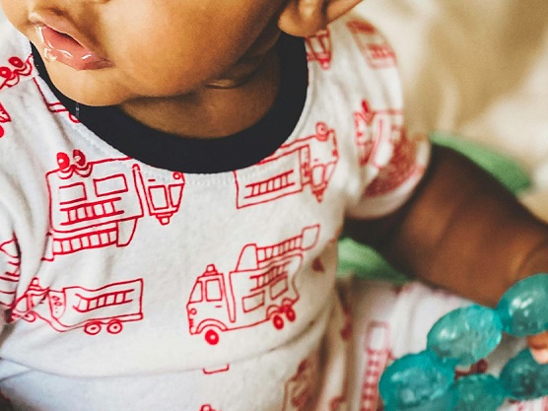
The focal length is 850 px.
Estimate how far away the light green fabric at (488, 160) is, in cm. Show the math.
Opposite edges: (337, 275), (501, 152)
Real size: about 21.6 cm
Apparent size = sqrt((501 - 337)^2 + (275 - 152)^2) = 205 px
Distance from the camera = focal length * real size / apparent size = 850 * 21.6 / 205 = 89.6 cm
